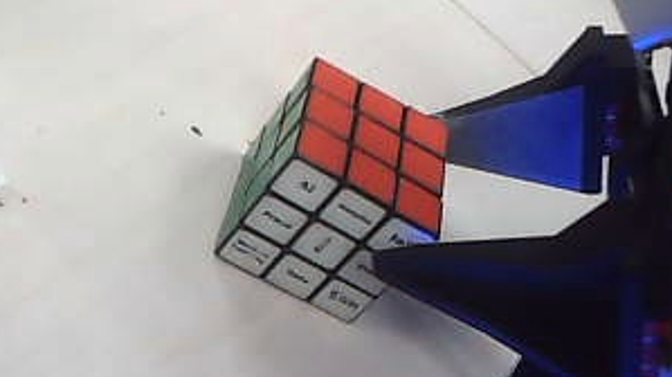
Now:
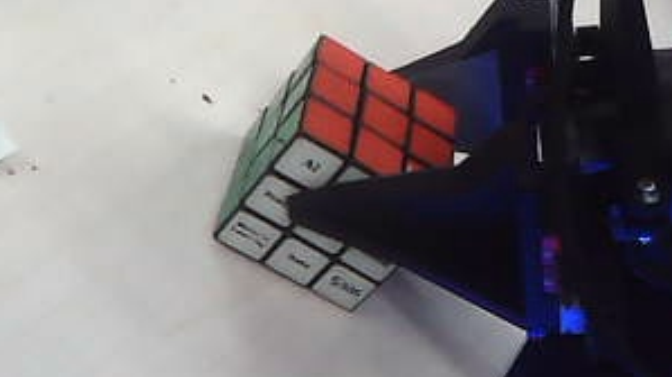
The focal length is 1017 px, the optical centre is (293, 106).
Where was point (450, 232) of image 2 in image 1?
moved
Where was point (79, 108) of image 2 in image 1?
[70, 141]
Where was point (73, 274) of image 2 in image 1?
[62, 307]
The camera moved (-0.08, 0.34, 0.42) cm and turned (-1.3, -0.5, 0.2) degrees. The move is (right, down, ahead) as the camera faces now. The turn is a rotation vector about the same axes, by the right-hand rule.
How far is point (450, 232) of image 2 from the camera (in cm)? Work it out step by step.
Same point in image 1: it moved, so can't triangulate
Depth ≈ 31.1 cm
